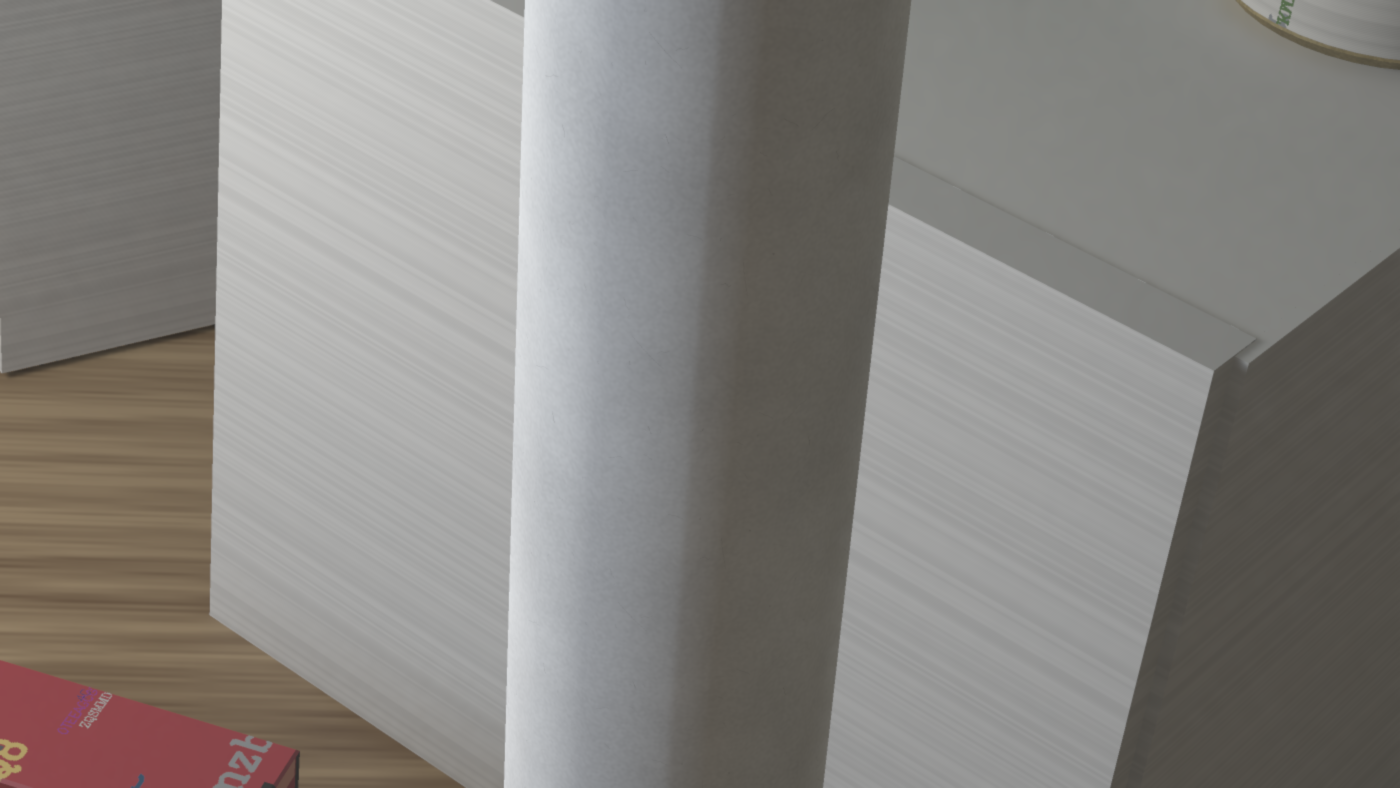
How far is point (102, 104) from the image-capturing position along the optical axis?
0.997 meters

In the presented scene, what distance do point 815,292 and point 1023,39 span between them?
33.3 cm

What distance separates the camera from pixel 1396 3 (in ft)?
2.527

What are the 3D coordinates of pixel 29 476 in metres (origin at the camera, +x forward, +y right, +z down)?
(0.998, -0.213, 0.026)

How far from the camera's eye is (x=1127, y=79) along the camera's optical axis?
767 millimetres

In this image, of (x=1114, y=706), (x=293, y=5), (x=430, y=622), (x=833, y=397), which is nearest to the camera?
(x=833, y=397)

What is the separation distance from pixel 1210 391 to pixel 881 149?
0.233 m

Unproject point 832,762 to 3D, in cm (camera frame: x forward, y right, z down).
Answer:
(79.7, 3.4, 9.4)

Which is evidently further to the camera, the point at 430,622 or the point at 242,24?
the point at 430,622

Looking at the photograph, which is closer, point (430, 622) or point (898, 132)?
point (898, 132)

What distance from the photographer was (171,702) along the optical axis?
920 mm

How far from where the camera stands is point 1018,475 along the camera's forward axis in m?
0.716

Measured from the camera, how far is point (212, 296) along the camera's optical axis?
41.90 inches

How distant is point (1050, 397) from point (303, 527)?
28.3 centimetres

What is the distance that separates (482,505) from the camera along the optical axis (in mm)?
846

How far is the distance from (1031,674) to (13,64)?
1.340 ft

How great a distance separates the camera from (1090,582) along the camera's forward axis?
28.14 inches

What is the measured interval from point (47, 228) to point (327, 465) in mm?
182

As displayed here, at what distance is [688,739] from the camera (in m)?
0.505

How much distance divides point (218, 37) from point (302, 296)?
176 millimetres

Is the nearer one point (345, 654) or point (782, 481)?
point (782, 481)

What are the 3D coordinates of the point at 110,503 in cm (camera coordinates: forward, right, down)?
(99.2, -18.6, 3.5)

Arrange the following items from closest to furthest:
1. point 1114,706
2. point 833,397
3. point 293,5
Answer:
point 833,397 → point 1114,706 → point 293,5
